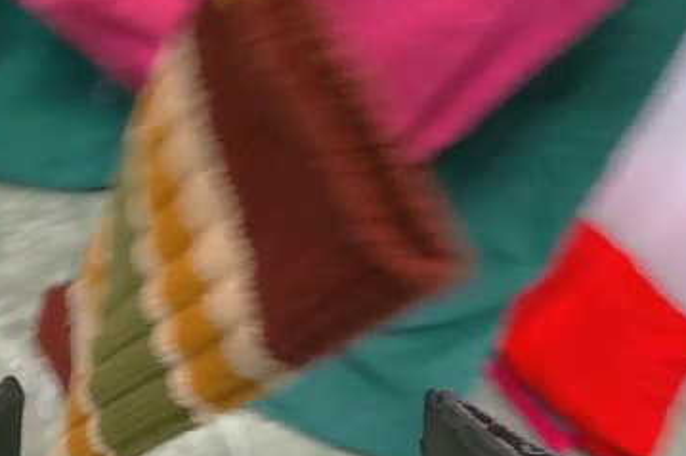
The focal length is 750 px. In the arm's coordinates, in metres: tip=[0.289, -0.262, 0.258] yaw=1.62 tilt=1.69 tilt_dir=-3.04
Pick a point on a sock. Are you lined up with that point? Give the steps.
Sock: at (268, 231)
Spot straight below the gripper: (221, 402)
Gap right in the image ≈ -0.007 m, after correcting for the viewing angle (in raw pixels, the point is right of the landing spot)
Gap up in the image ≈ 0.002 m
Image right, in the arm's axes = (cos(yaw), sin(yaw)) = (cos(1.62), sin(1.62)) = (-0.049, 0.999)
Image up, in the arm's axes = (-sin(yaw), cos(yaw)) = (-0.999, -0.049)
Move = gap right * image right + gap up * image up = -0.007 * (-0.049, 0.999) + 0.002 * (-0.999, -0.049) = (-0.002, -0.007) m
New position = tip + move = (0.289, -0.262) + (-0.002, -0.007) = (0.287, -0.269) m
Distance to move = sqrt((-0.002)^2 + (-0.007)^2) = 0.007 m
Lined up (within 0.02 m)? 0.007 < 0.02, so yes
